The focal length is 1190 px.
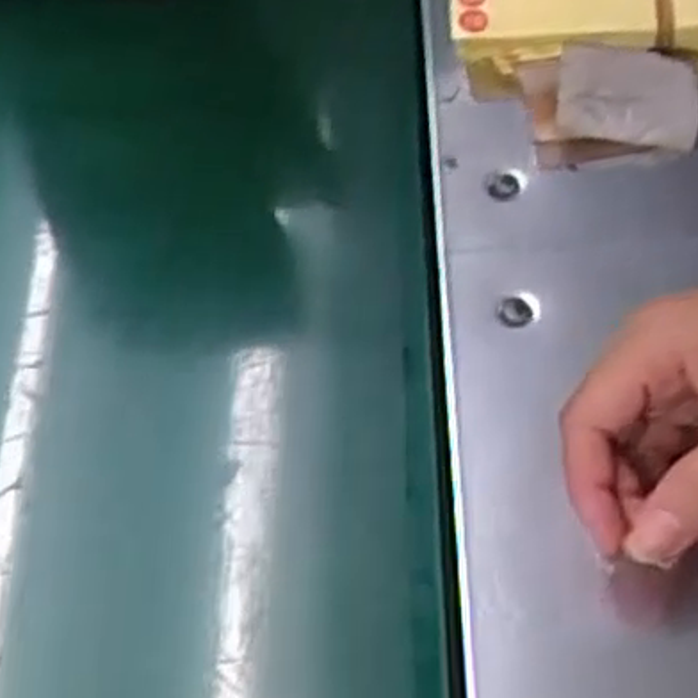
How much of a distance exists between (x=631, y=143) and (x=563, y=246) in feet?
0.184

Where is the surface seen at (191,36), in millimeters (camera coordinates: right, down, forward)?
(-100, -198, 751)

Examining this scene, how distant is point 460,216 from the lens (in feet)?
1.617

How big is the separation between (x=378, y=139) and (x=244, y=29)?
22.1 cm

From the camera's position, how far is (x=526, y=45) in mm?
517

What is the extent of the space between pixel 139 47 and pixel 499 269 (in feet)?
1.137

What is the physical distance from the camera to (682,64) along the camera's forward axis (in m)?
0.501

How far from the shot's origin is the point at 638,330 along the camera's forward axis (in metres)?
0.387

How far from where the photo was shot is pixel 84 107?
29.63 inches

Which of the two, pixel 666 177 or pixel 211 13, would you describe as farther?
pixel 211 13

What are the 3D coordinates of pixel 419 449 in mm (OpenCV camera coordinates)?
(27, 39, 463)

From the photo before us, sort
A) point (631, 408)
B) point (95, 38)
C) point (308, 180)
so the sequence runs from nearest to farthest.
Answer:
1. point (631, 408)
2. point (95, 38)
3. point (308, 180)

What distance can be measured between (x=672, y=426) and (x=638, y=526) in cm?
5.6

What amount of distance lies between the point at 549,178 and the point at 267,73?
1.275ft

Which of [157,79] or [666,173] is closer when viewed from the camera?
[666,173]

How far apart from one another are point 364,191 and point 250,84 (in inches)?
7.30

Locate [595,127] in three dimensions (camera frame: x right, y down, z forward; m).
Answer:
(0.103, -0.093, 0.492)

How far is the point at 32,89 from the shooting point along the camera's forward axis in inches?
28.19

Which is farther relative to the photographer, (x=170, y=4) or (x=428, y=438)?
(x=170, y=4)

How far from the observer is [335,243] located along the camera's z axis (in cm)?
101.7

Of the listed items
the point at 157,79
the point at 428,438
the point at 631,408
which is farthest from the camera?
the point at 157,79

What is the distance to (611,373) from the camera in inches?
15.03

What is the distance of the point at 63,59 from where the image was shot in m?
0.700
